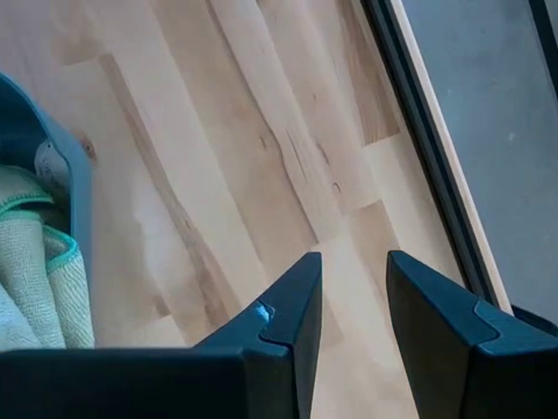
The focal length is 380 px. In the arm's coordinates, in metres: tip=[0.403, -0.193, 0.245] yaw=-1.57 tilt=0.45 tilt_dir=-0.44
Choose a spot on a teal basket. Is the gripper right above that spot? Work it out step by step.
Teal basket: at (1, 120)
Going straight down, the gripper lands at: (285, 239)
Gap right in the picture: about -0.213 m
Gap up in the picture: about 0.089 m
Picture right, in the arm's axes = (cos(yaw), sin(yaw)) = (cos(-1.57), sin(-1.57)) = (0.001, -1.000)
Picture up, in the arm's axes = (-sin(yaw), cos(yaw)) = (1.000, 0.001)
Move = gap right * picture right + gap up * picture up = -0.213 * (0.001, -1.000) + 0.089 * (1.000, 0.001) = (0.089, 0.213) m
Target = tip + move = (0.403, -0.193) + (0.089, 0.213) = (0.492, 0.020) m
Length of the move = sqrt(0.089^2 + 0.213^2) = 0.231 m
Lined up (within 0.02 m)? 0.231 >= 0.02, so no
